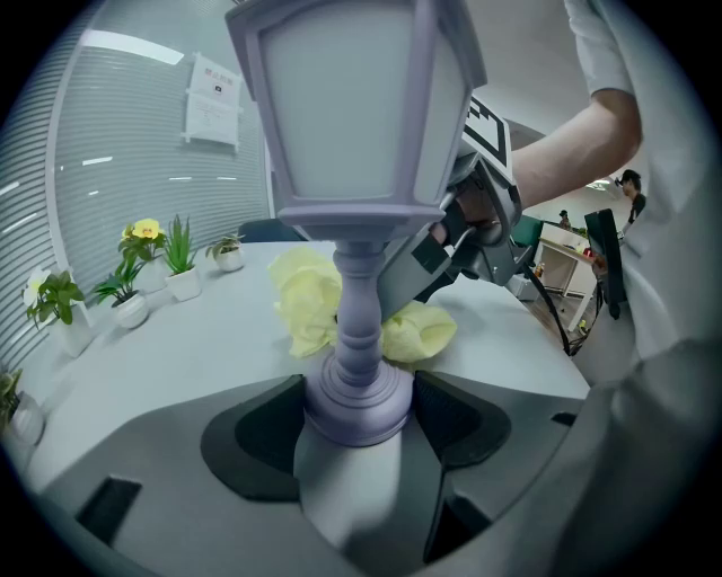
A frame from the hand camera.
Camera-to-point at [253, 174] range? I need it in cm. Answer in JSON. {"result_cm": 82.4}
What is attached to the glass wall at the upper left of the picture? White paper notices
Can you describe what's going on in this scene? A gripper with dark pads holds the base of a light purple lantern-shaped lamp above a white table. Something pale yellow lies behind it, and small potted plants stand along the left side of the table. On the right, a person's arm reaches in next to a second device with a black-and-white marker, and more of the room can be seen in the background.
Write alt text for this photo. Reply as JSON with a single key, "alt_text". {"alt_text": "Wrist-camera view of a gripper holding a purple lantern-style lamp over a white table, with potted plants to the left and a person's arm to the right."}
Does the point at [258, 351] lie beyond 30 centimeters of the camera? Answer in JSON. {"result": false}
The point @ [308, 298] is how far from the camera? I need it in cm. Answer in JSON. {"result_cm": 10.2}
